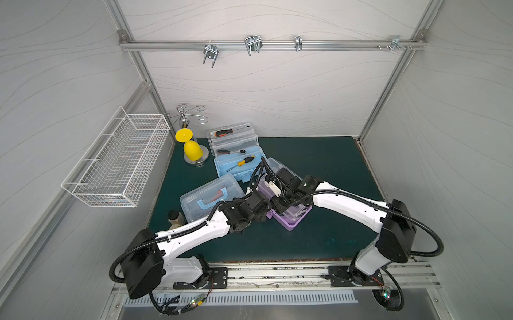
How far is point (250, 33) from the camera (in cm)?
80.1
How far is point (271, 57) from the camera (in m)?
0.87
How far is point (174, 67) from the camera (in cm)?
91.2
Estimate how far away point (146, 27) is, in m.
0.79
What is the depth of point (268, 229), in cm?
87.9
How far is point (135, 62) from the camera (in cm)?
86.0
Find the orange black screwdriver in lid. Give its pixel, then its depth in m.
(219, 133), 1.041 m
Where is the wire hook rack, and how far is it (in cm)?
(184, 115), 91.8 cm
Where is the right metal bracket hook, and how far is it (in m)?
(395, 42), 0.786 m
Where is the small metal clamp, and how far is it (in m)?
(298, 45), 0.796 m
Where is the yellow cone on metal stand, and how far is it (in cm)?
(194, 153), 96.4 cm
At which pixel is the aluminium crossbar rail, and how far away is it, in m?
(273, 44), 0.805 m
